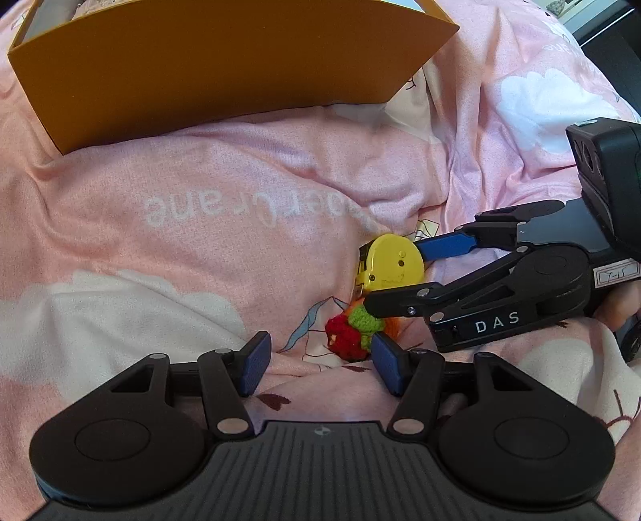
- How far does the camera sit from pixel 517,291? Tell me briefly.
- 0.107 m, roughly.
- How far away does pixel 386,14 sit from the point where this was shot? Tell me briefly.
- Approximately 0.133 m.
- Need the camera-distance difference: pixel 195,265 minus pixel 90,369. Tell me briefly.
- By about 0.041 m.
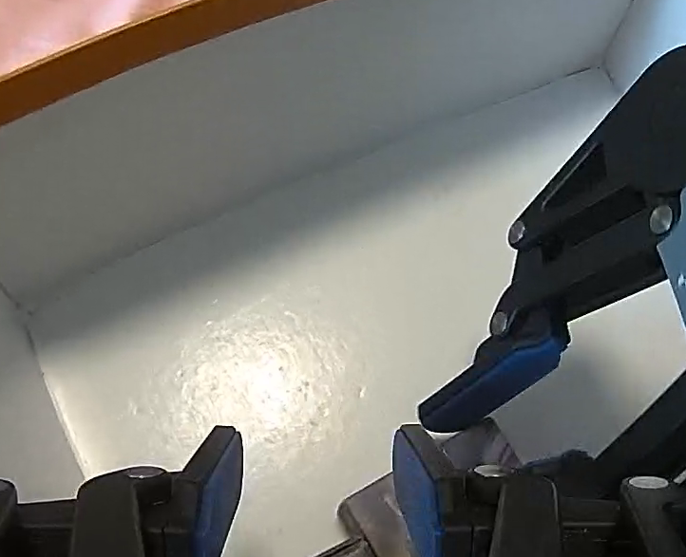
- How far does the camera sit from pixel 453,343? Tell me briefly.
- 0.262 m, roughly.
- How far away does pixel 149,340 sit from the point where this was shot? Tell me briefly.
- Approximately 0.251 m.
